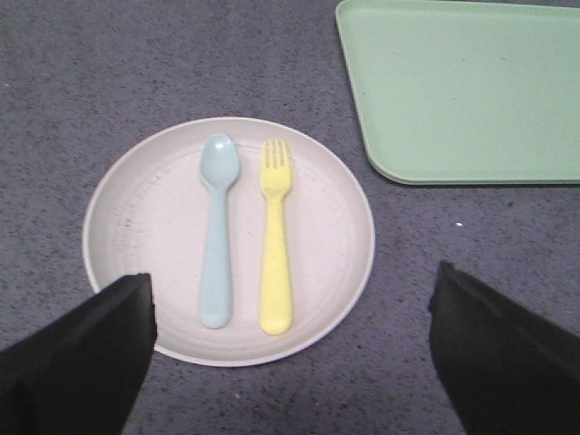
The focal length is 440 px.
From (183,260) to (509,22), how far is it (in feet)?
1.514

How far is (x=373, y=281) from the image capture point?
32.1 cm

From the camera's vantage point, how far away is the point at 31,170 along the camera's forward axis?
35.0 centimetres

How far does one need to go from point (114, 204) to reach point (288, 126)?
0.165 m

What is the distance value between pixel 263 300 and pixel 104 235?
0.388ft

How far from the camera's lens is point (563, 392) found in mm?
69

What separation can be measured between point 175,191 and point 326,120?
0.154 meters

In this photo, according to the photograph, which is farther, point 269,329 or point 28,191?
point 28,191

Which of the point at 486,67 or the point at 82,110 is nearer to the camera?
the point at 82,110

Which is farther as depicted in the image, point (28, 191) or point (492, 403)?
point (28, 191)

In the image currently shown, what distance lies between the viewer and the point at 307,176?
14.33 inches

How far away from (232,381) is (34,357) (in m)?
0.223

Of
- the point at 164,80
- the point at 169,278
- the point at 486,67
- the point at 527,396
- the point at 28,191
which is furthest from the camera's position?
the point at 486,67

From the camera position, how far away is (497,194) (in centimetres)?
37.4

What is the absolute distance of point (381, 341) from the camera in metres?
0.295

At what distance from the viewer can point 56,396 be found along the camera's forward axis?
72mm

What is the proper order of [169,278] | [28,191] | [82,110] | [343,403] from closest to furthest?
[343,403] → [169,278] → [28,191] → [82,110]

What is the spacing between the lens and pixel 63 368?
0.073 metres

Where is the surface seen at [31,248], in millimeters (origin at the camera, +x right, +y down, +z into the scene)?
(-181, 36, 313)

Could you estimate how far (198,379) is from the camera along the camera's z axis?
27.5 centimetres

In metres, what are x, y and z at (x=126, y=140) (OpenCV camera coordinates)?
(-0.139, -0.049, 0.378)

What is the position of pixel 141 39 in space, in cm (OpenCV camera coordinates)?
(-15.1, -16.1, 45.5)

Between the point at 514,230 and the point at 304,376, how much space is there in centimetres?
20.2
